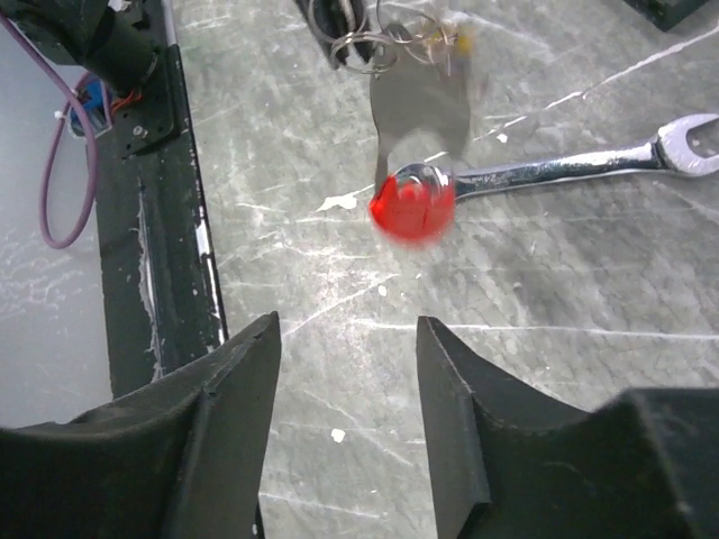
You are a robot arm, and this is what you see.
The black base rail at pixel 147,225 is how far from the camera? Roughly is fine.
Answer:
46 centimeters
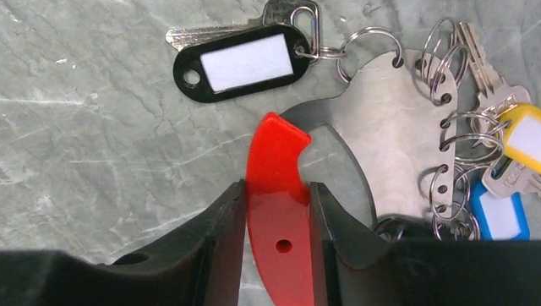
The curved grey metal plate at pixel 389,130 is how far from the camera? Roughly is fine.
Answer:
14 centimeters
